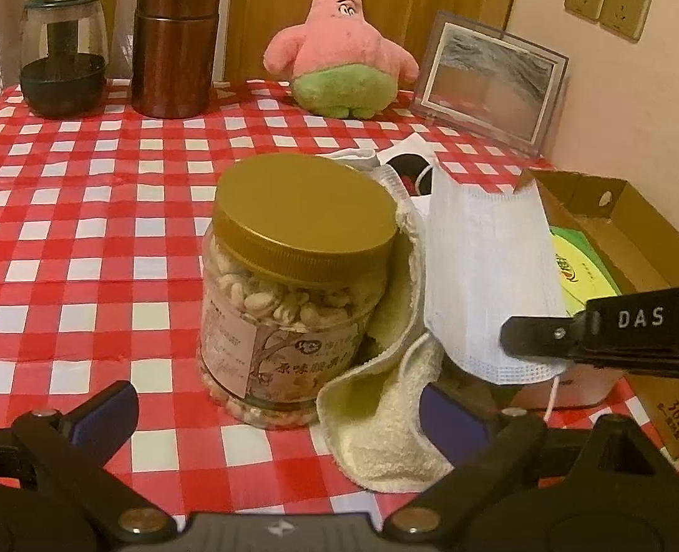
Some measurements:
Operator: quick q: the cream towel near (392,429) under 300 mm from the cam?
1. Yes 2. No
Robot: 1
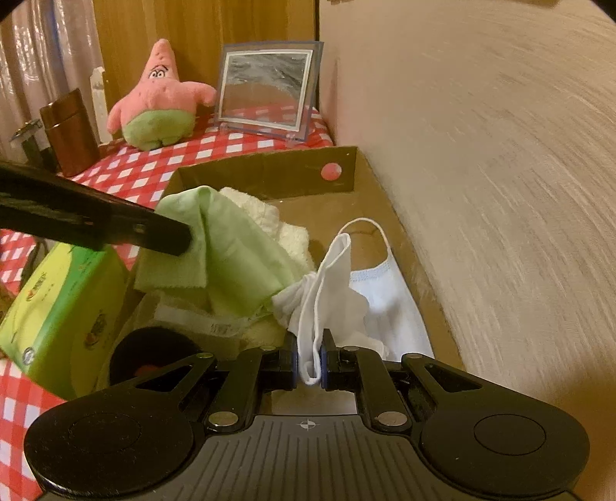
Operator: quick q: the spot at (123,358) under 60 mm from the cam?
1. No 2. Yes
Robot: 1
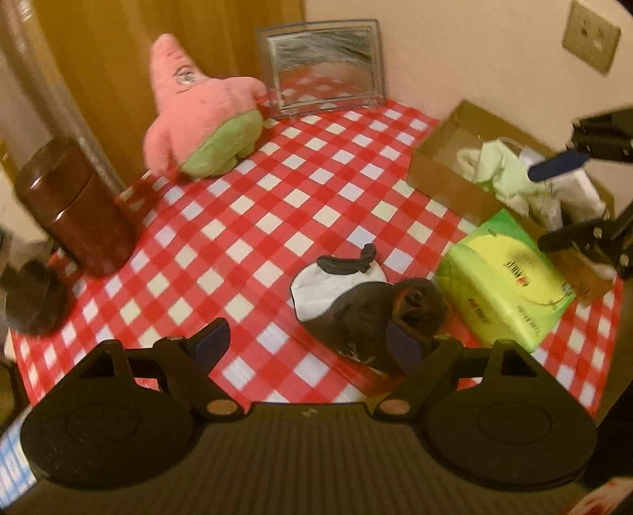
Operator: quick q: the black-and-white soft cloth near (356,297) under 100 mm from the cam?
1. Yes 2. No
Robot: 2
